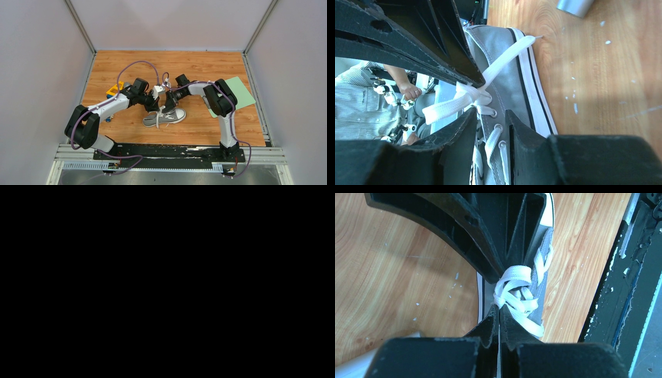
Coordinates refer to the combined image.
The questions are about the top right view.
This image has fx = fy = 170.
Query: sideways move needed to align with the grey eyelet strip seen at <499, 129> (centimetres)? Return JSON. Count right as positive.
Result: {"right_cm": 0.8}
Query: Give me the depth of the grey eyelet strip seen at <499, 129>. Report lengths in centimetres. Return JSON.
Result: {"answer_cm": 15.4}
